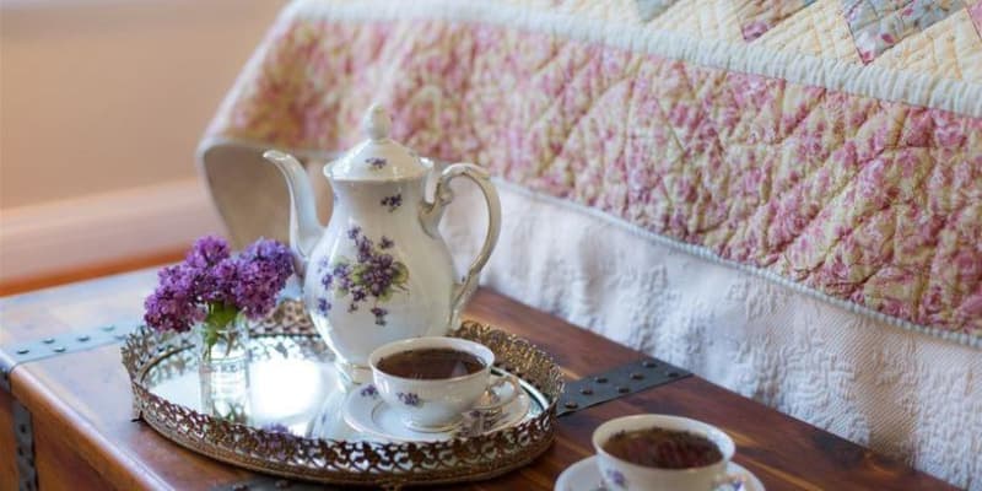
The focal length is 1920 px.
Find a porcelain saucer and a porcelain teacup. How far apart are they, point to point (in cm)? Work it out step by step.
Porcelain saucer: at (395, 430), depth ≈ 138.5 cm
Porcelain teacup: at (441, 390), depth ≈ 135.5 cm
Gap in the image plane ≈ 4.5 cm
Depth gap = 138.5 - 135.5 = 3.0 cm
Total distance = sqrt(gap in the image plane^2 + depth gap^2) = sqrt(4.5^2 + 3.0^2) = 5.4 cm
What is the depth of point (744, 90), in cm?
151.7
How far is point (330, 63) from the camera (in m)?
1.946
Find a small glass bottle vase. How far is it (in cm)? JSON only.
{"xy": [225, 370], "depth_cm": 149.9}
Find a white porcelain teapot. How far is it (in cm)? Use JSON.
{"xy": [381, 246], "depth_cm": 145.0}
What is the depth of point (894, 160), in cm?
141.0
